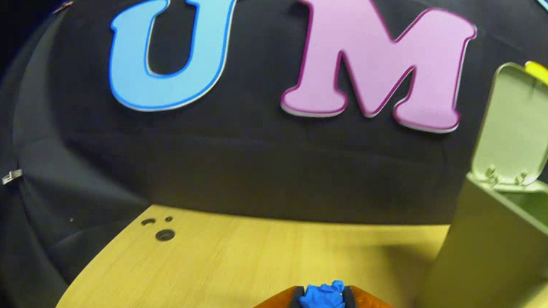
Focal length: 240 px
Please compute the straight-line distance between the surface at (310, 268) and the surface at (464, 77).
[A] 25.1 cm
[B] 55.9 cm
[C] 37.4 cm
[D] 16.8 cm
B
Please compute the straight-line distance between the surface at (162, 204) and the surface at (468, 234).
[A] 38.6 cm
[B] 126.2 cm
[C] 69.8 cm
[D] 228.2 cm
C
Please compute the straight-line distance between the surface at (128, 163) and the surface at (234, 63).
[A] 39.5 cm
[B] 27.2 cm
A
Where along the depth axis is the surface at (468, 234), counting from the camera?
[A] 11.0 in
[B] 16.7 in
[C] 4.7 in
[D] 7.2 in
D
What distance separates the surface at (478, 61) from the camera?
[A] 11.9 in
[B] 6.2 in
A
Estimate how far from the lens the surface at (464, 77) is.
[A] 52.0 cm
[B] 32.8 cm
B
